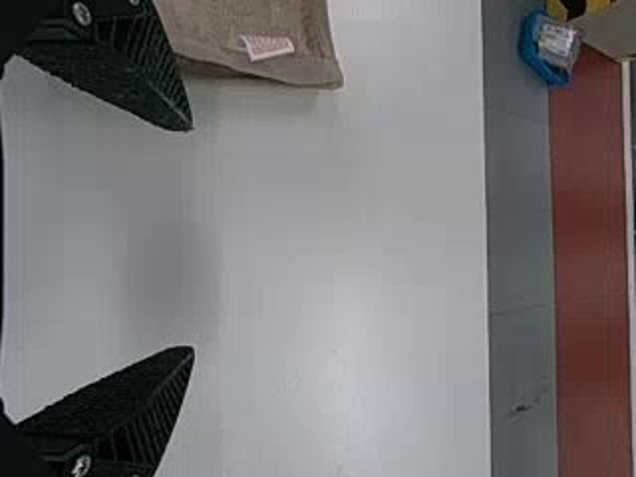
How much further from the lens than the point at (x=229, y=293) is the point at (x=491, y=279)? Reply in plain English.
Approximately 138.6 centimeters.
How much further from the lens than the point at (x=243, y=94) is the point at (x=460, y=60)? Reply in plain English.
Approximately 9.6 centimeters.
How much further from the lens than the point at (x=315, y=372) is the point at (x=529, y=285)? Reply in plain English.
Approximately 150.3 centimeters.
